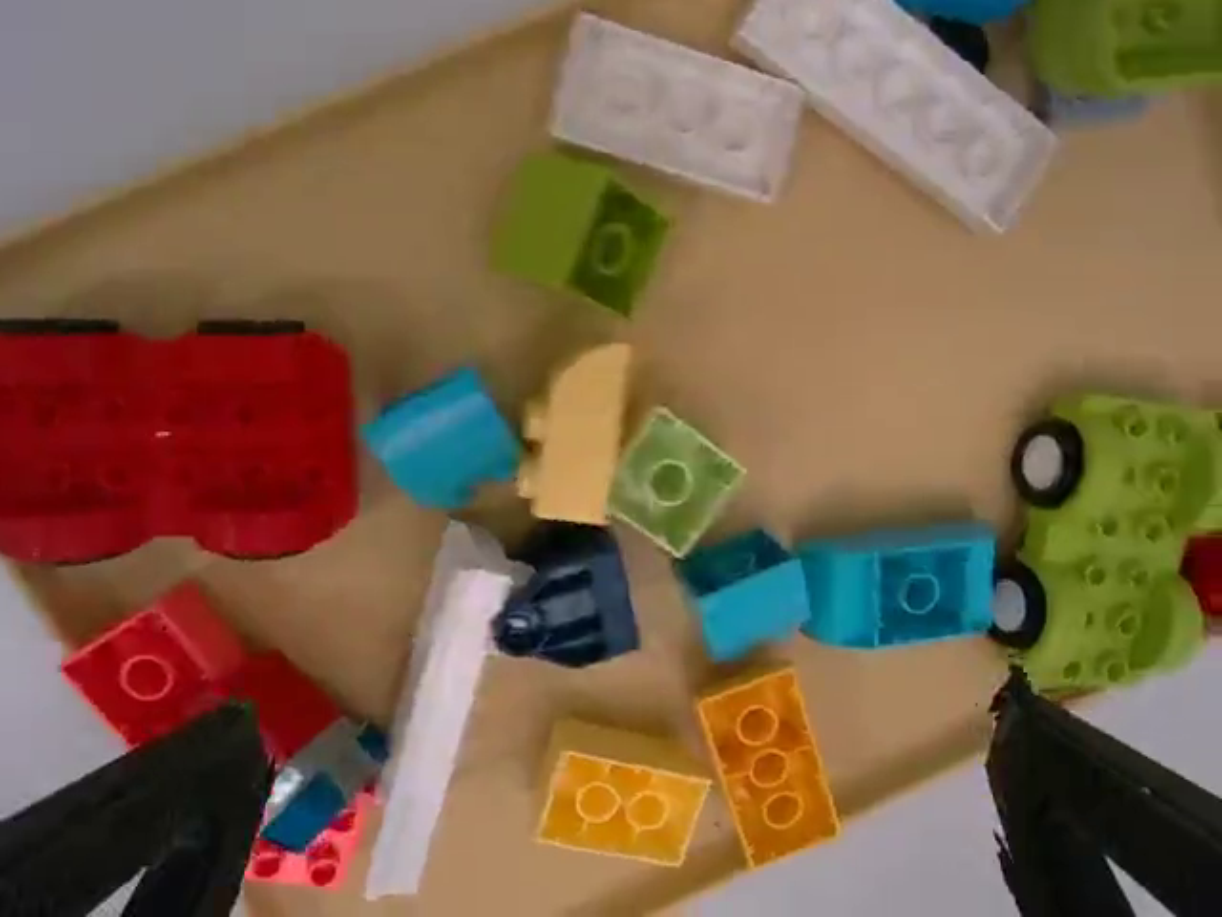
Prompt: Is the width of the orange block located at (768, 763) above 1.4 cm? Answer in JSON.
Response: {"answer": true}

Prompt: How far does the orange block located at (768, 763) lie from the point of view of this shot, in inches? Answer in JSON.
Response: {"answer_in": 9.3}

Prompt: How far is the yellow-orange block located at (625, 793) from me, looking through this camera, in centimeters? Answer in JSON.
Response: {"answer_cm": 22.8}

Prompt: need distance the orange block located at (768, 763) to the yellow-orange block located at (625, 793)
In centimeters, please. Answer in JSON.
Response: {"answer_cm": 4.7}

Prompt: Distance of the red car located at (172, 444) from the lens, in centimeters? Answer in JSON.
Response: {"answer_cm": 18.4}

